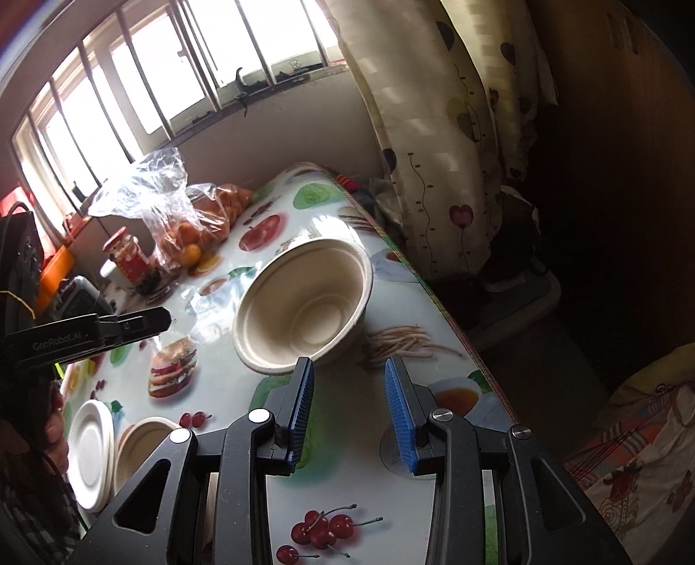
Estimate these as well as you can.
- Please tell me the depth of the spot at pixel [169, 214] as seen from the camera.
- ~40.1 centimeters.
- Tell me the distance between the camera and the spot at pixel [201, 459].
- ~6.1 centimeters.
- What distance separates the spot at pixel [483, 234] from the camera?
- ~39.8 centimeters.
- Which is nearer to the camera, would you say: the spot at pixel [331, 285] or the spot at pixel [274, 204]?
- The spot at pixel [331, 285].
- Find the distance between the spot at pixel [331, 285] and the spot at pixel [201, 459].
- ~20.2 centimeters.
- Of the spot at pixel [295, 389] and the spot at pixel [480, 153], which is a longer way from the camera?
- The spot at pixel [480, 153].
